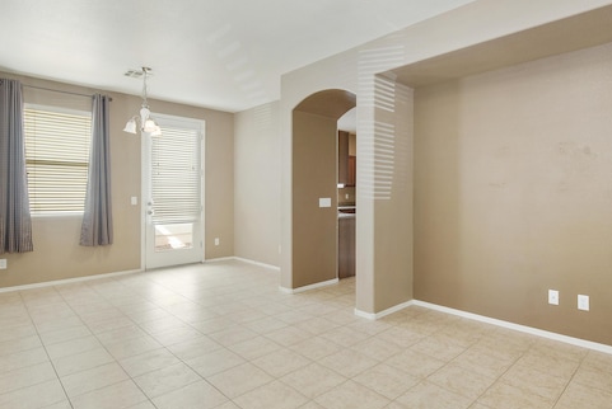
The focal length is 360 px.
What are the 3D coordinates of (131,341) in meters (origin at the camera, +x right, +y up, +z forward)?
(-1.46, -1.15, 3.16)

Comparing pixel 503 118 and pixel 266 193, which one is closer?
pixel 503 118

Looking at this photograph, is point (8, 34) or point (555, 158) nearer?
point (555, 158)

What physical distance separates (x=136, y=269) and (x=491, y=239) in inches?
197

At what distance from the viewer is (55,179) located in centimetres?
501

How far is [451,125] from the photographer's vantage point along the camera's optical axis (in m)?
3.61

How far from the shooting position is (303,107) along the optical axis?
14.4 feet

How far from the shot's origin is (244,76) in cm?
463

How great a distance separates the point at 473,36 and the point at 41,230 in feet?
17.9

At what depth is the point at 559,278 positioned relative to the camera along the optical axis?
2.93 metres

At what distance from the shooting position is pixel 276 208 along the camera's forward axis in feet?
19.3

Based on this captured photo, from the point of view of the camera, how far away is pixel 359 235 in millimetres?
3629

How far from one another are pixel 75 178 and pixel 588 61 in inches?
234

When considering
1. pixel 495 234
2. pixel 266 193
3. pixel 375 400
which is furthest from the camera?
pixel 266 193

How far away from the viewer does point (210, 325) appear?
11.4 feet

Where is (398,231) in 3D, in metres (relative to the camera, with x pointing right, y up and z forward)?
(0.98, -0.29, 3.77)

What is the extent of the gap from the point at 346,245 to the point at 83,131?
13.2 feet

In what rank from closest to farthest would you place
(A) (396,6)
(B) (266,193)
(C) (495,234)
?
(A) (396,6) → (C) (495,234) → (B) (266,193)

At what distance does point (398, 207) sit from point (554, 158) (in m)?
1.44

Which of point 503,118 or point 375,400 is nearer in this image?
point 375,400

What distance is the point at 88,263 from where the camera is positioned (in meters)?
5.29

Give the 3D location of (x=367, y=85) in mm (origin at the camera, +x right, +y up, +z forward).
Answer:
(599, 1155, 3493)

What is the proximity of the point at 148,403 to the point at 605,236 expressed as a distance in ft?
11.2
